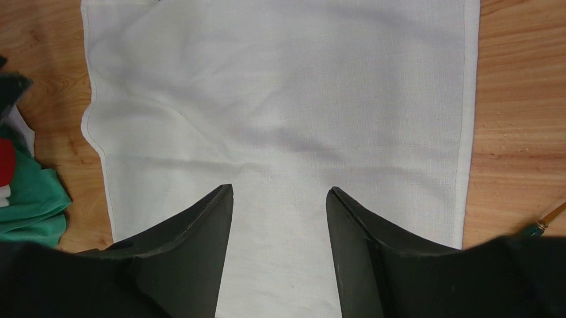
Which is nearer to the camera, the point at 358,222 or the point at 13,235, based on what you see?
the point at 358,222

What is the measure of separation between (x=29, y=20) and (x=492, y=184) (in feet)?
2.169

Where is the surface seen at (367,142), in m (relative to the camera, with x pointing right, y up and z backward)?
(0.087, 0.015, -0.281)

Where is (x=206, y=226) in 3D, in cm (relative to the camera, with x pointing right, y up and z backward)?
(-2.5, -2.4, -10.0)

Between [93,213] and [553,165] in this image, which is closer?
[553,165]

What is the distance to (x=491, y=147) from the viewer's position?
24.2 centimetres

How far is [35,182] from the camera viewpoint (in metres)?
0.488

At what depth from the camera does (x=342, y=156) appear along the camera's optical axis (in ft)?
0.966

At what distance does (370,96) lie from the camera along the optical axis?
271 mm

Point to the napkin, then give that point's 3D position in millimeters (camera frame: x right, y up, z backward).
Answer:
[286, 99], at (7, 63, -306)

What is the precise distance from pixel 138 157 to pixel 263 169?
202 millimetres

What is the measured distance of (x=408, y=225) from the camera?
0.925 feet

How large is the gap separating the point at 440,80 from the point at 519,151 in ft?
0.287

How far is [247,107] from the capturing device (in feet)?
1.070

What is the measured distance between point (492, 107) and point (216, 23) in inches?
11.22

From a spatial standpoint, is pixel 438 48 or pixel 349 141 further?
pixel 349 141

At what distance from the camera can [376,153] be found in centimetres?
28.0

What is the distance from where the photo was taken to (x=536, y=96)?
22.4 cm
